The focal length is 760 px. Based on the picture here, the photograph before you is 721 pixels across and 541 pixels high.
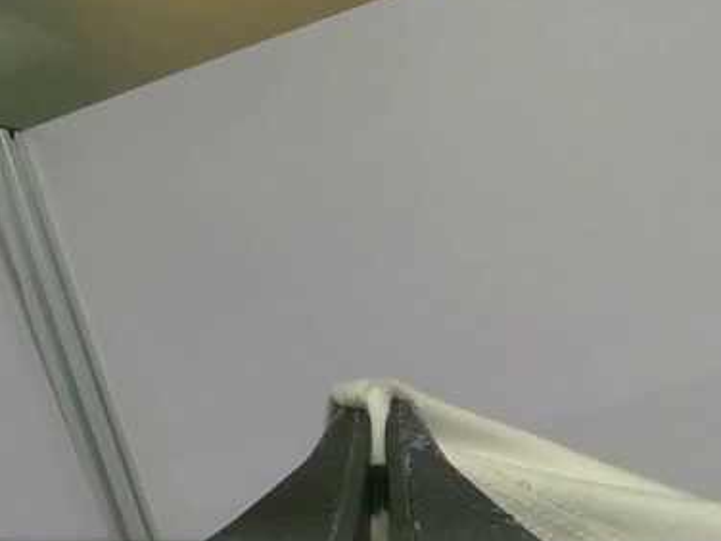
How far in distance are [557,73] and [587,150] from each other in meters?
0.062

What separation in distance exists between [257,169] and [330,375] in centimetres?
17.7

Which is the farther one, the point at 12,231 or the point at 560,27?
the point at 12,231

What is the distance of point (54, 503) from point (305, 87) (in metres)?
0.388

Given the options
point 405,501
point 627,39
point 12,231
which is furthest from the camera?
point 12,231

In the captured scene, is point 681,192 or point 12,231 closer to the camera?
point 681,192

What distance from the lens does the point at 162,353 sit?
0.643m

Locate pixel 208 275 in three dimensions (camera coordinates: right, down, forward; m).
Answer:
(-0.126, 0.005, 0.631)

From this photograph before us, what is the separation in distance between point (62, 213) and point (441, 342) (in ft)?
1.107

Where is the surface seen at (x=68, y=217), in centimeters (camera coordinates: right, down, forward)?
(-24.7, -4.4, 64.8)

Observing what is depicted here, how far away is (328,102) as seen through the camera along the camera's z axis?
0.603 m

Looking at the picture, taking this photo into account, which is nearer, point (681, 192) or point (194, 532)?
point (681, 192)

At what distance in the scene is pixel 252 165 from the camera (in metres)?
0.618

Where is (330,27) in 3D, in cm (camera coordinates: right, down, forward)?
(-2.3, -18.7, 59.9)

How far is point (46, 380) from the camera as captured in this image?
63.9cm

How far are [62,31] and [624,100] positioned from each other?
0.938 meters

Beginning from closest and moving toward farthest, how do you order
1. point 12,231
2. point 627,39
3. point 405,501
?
1. point 405,501
2. point 627,39
3. point 12,231

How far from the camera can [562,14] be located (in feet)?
1.868

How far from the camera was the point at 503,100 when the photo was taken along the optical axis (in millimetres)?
581

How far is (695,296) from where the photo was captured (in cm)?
56.9

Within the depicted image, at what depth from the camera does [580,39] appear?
0.568m

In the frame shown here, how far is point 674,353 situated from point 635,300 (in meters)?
0.052

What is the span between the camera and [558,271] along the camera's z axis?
1.918 ft
